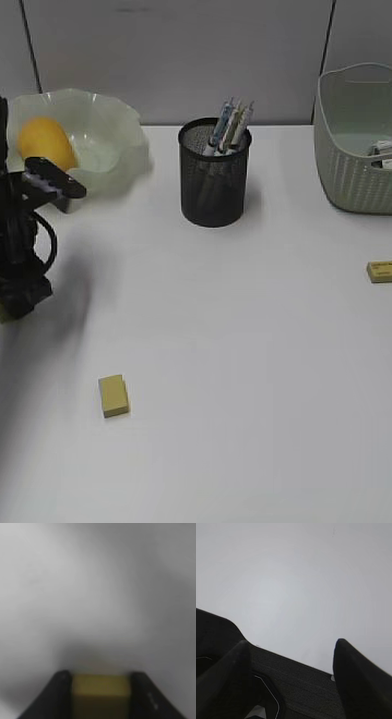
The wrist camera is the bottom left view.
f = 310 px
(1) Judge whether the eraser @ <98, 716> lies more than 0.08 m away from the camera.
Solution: yep
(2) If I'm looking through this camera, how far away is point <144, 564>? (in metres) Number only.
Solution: 0.101
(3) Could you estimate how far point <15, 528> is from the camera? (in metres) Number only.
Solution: 0.097
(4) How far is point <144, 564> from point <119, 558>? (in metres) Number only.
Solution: 0.008
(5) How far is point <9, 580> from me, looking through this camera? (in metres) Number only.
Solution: 0.103
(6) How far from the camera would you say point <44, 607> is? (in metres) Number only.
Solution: 0.107
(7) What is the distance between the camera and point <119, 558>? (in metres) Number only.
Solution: 0.101
